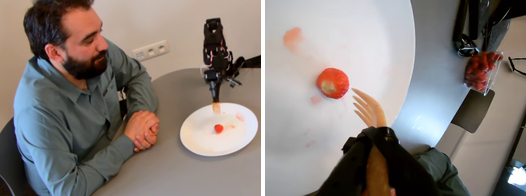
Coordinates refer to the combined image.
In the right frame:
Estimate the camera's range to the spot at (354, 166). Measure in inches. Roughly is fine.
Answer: Approximately 4 inches.
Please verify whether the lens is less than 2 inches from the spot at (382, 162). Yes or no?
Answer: No.
